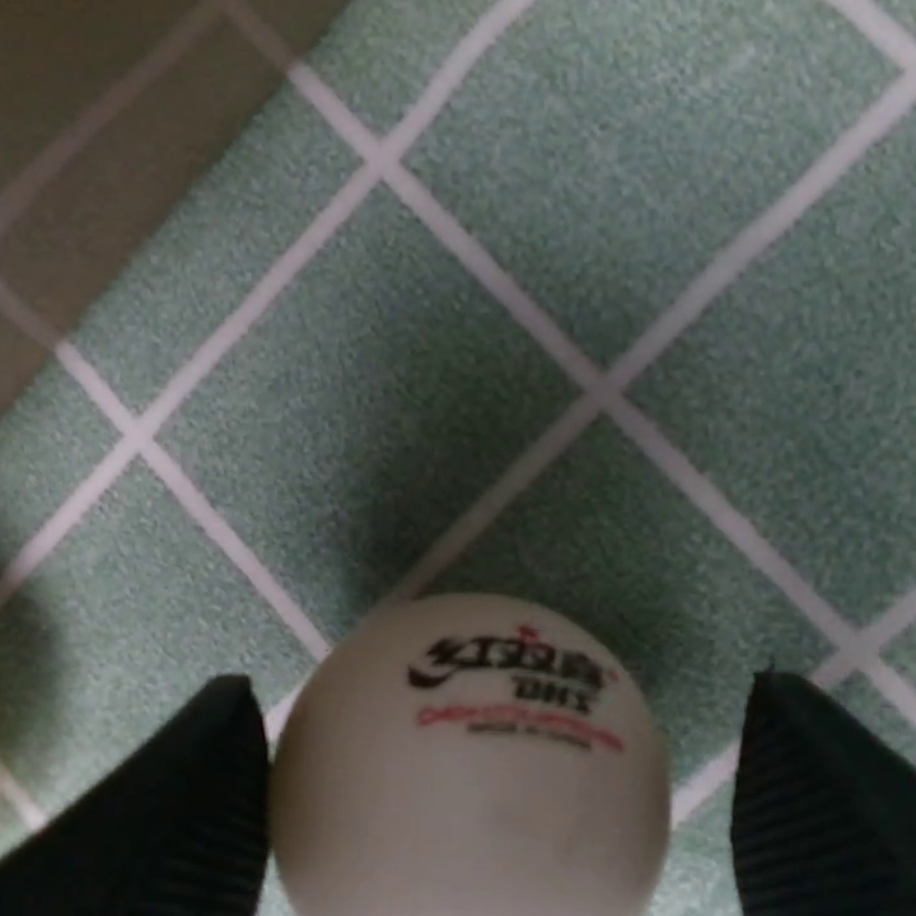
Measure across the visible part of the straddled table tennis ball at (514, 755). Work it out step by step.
True size ≈ 3.7 cm
Edges: (277, 755), (666, 755)
Apparent size = 666 − 277 = 389 px
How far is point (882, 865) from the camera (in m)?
0.08
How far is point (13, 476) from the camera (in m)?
0.15
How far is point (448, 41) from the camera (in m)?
0.14
